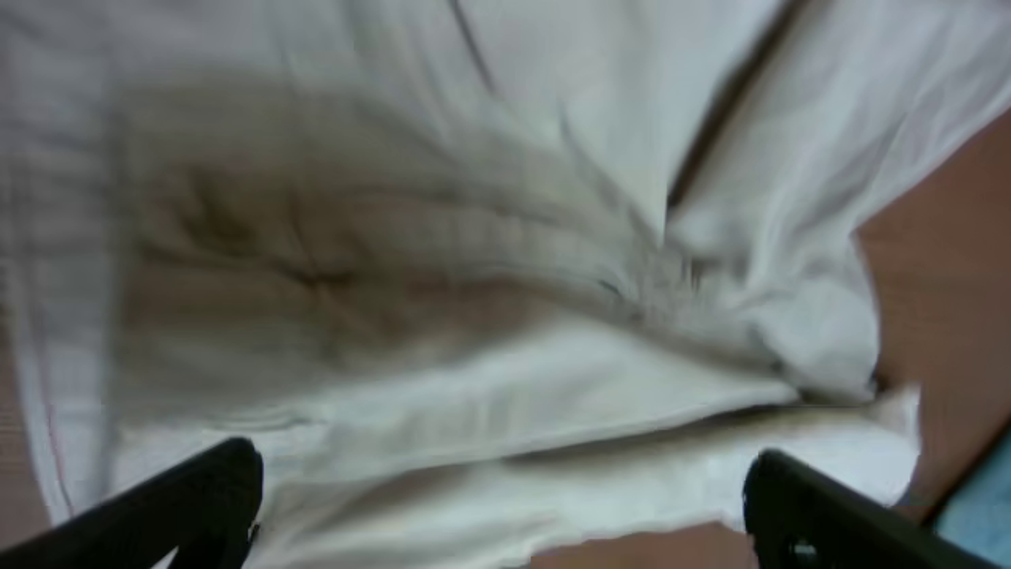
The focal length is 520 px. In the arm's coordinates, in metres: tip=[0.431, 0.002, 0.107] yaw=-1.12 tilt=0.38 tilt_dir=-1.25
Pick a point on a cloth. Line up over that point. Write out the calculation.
Cloth: at (390, 290)
Where the gripper would land: (388, 236)
Offset right in the image ≈ -0.002 m
Offset up in the image ≈ -0.022 m
Image right, in the arm's axes = (cos(yaw), sin(yaw)) = (cos(-1.12), sin(-1.12)) = (0.436, -0.900)
Image up, in the arm's axes = (-sin(yaw), cos(yaw)) = (0.900, 0.436)
Move = offset right · image right + offset up · image up = -0.002 · (0.436, -0.900) + (-0.022) · (0.900, 0.436) = (-0.021, -0.008) m
Goal = tip + move = (0.431, 0.002) + (-0.021, -0.008) = (0.410, -0.006) m
Distance to move = √((-0.021)² + (-0.008)²) = 0.022 m
Already lined up (within 0.02 m)? 0.022 ≥ 0.02, so no
